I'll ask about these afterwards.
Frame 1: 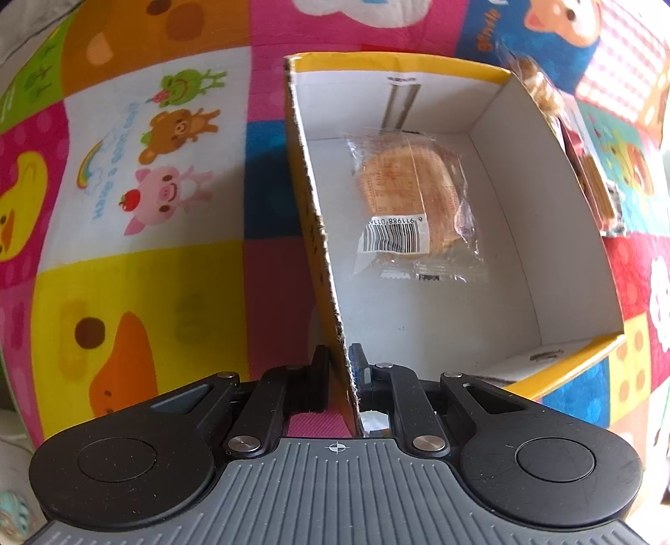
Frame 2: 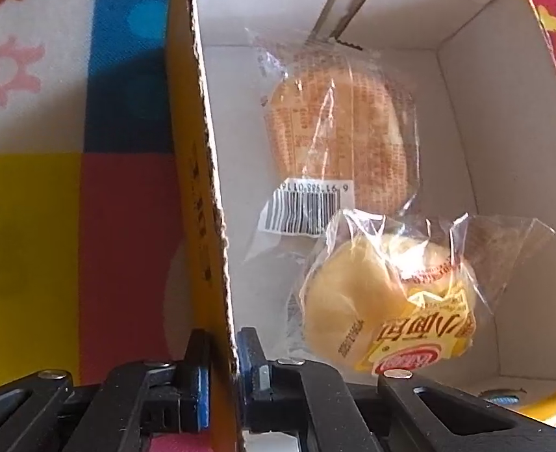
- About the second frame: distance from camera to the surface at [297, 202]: 6.8 inches
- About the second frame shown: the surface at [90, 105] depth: 7.7 inches
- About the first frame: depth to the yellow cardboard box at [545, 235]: 6.5 inches
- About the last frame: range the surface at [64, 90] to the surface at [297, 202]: 4.5 inches
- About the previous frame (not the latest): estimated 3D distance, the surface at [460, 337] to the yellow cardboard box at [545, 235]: 3.4 inches
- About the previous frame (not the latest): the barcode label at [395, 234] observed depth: 6.8 inches
